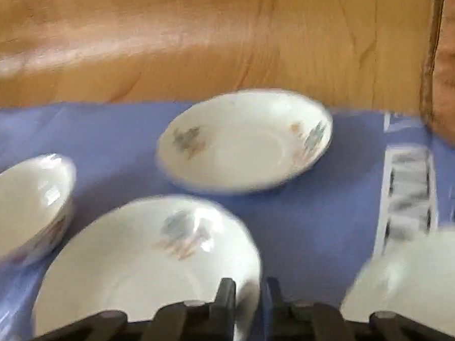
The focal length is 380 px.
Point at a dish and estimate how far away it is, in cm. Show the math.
Pixel: (247, 141)
Opposite edges: (158, 157), (332, 126)
Apparent size = sqrt((332 - 158)**2 + (157 - 126)**2) = 177 px
Real size ~ 11.8 cm
Distance from the camera = focal length * real size / apparent size = 380 * 11.8 / 177 = 25.3 cm
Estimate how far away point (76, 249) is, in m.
0.172
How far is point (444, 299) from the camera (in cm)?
15.3
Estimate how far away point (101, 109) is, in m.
0.345
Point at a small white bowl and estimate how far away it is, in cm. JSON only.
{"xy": [22, 212], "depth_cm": 22.5}
